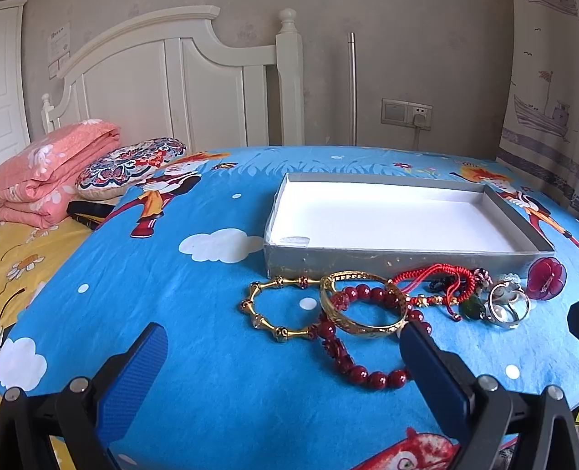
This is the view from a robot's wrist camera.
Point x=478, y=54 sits 0.624 metres from the camera.
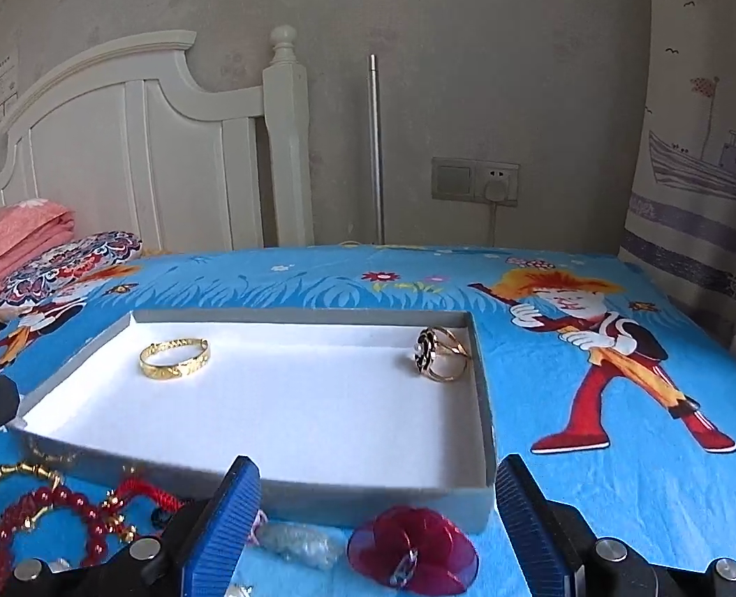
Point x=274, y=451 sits 0.219 metres from the camera.
